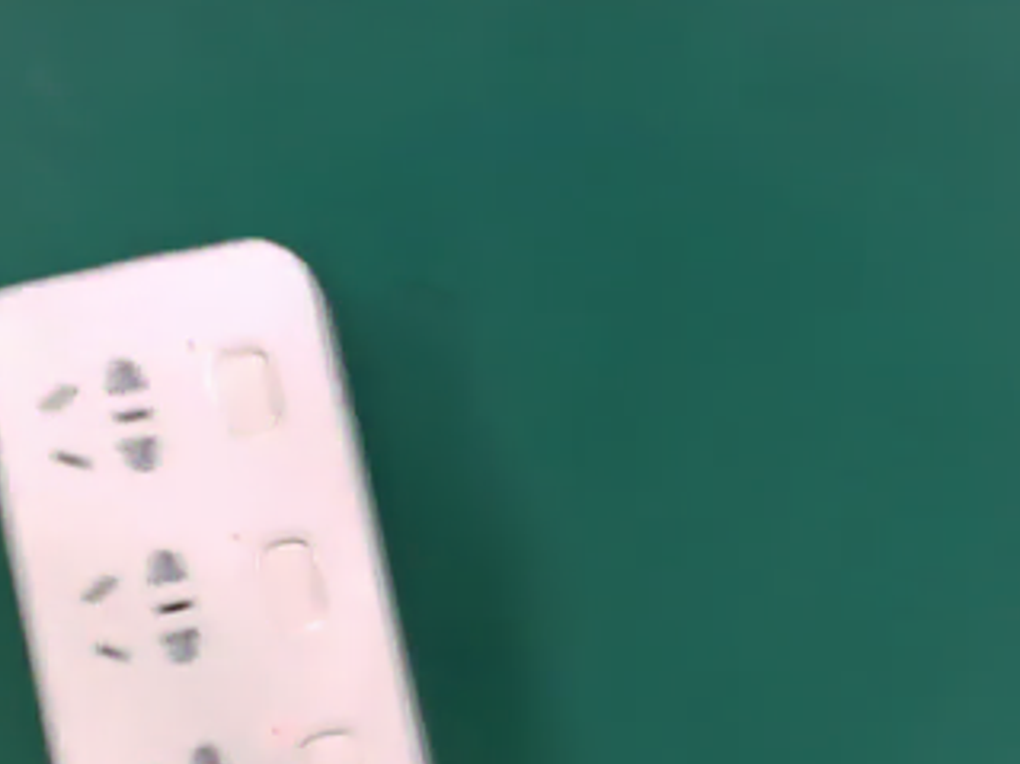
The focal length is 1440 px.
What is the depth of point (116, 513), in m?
0.309
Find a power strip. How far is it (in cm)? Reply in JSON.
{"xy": [219, 656], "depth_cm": 30.7}
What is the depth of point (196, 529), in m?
0.309
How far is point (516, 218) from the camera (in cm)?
34.6
